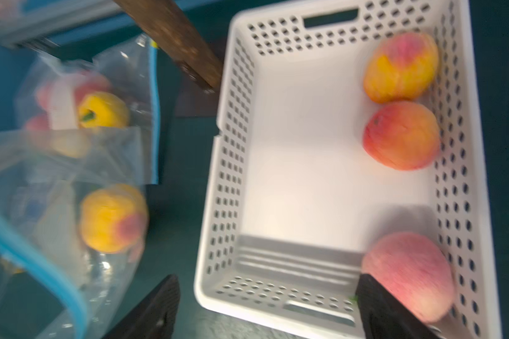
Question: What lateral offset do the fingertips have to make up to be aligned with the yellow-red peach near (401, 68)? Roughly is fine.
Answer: Roughly 6in to the right for the yellow-red peach near (401, 68).

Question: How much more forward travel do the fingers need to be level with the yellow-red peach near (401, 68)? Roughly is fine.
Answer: 8in or so.

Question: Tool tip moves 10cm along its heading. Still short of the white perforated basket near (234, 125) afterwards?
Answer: yes

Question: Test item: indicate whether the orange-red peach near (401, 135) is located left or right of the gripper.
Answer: I'd say right.

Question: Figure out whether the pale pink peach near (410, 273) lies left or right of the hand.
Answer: Right, as far as I can tell.

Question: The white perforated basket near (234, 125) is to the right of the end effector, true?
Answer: no

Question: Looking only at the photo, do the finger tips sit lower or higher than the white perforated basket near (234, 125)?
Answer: The finger tips are lower in the photo.

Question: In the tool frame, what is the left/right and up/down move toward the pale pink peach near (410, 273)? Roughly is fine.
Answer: The alignment correction needed for the pale pink peach near (410, 273) in the gripper's frame is 5in to the right and 3in down.

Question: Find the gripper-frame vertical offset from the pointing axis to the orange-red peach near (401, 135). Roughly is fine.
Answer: For the arm to point straight at the orange-red peach near (401, 135), its up/down shift in the end effector's frame is 1in up.

